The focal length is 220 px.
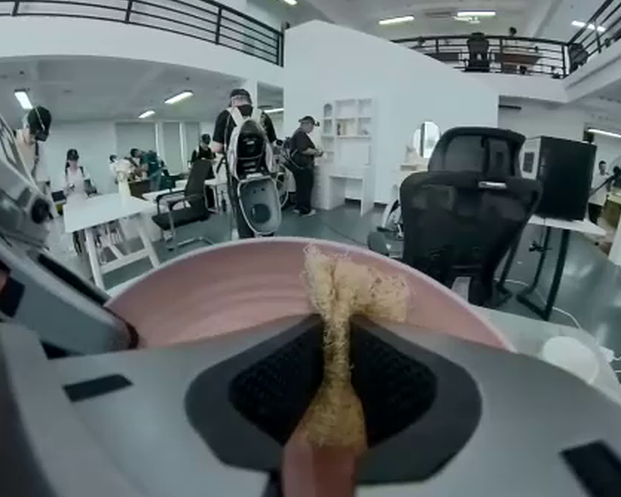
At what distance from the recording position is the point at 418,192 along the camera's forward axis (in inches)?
23.71

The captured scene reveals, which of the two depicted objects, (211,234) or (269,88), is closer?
(211,234)

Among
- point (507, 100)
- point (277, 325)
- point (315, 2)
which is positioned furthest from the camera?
point (315, 2)

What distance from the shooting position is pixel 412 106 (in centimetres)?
265.3

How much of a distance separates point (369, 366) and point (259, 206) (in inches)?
71.05

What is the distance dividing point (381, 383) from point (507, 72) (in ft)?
18.216

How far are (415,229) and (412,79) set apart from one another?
3201 mm

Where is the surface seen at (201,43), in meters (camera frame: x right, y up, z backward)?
(-1.746, 2.891, -2.324)

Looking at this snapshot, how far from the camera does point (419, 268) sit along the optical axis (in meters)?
0.775

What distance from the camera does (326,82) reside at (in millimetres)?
3106

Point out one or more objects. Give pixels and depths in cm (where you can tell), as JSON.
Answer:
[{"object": "pink plate", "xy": [214, 284]}, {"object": "sponge", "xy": [342, 284], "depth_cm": 10.8}]

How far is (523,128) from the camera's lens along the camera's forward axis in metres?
2.782

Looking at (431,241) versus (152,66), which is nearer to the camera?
(431,241)

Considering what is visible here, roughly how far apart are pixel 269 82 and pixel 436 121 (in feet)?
10.112

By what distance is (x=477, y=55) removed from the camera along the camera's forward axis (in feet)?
8.635

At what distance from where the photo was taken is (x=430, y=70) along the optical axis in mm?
2300

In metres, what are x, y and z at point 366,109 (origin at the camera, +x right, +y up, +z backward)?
(0.847, 2.163, -2.981)

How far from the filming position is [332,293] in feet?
0.360
